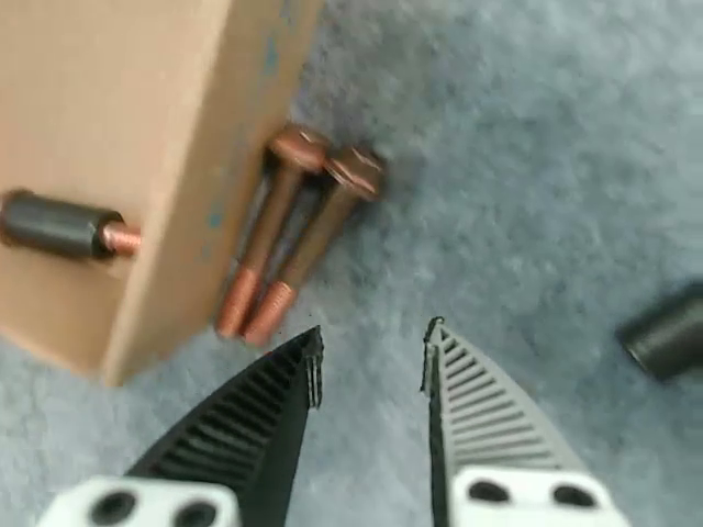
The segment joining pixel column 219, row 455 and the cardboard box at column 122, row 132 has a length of 12.7 centimeters.
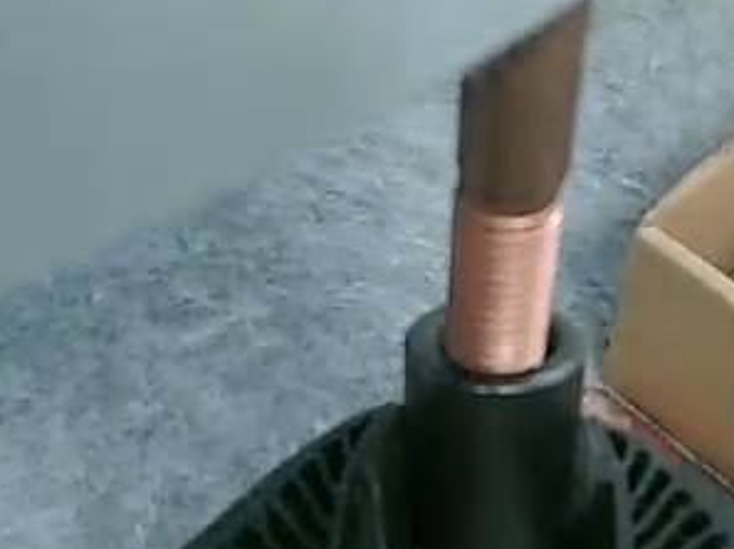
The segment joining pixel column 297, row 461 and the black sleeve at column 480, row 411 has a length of 2.0 centimeters.
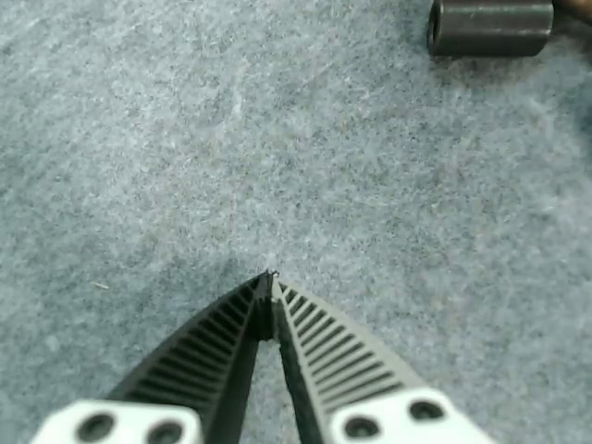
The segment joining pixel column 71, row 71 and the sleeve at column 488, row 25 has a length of 14.7 centimeters.
